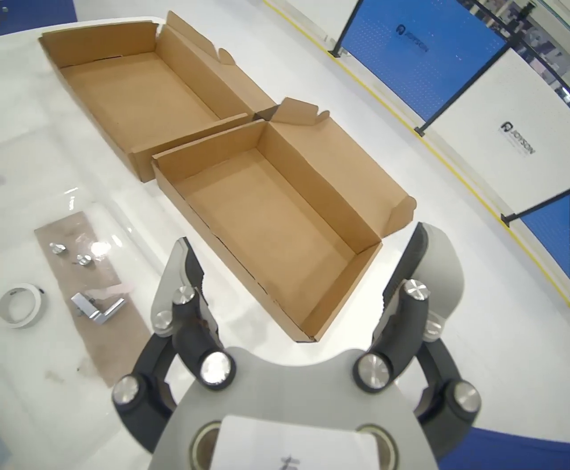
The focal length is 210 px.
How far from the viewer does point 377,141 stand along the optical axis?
85.82 inches

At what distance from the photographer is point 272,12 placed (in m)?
2.738

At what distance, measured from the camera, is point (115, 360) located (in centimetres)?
21.9

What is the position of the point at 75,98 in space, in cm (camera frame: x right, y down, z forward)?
(-38.6, -22.2, 32.8)

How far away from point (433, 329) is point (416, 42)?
3218 millimetres

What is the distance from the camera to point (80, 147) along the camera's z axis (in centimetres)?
30.4

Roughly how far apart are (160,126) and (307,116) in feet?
1.036

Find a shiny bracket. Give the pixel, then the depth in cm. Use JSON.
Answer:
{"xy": [89, 305], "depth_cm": 21.5}

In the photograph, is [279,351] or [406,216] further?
[406,216]

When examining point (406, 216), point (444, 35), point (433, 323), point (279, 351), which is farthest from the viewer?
point (444, 35)

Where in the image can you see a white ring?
[19, 304]

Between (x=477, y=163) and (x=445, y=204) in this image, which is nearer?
(x=445, y=204)

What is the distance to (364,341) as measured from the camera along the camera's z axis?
0.354 m

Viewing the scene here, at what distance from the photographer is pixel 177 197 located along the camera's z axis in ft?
0.945

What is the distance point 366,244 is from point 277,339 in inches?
8.82

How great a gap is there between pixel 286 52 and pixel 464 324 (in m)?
3.077

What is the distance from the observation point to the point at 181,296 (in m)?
0.082

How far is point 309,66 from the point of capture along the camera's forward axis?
2.372 metres

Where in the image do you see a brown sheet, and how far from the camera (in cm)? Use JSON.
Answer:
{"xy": [111, 346], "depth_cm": 22.3}

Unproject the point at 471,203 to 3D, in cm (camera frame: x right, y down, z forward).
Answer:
(200.0, -25.3, 237.5)
